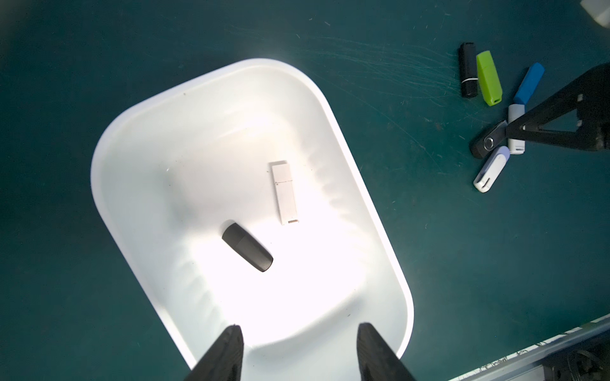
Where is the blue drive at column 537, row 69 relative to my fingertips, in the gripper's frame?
right: 29.3 cm, up: 10.4 cm, forward: 24.4 cm
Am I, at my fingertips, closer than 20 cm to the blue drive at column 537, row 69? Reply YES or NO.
NO
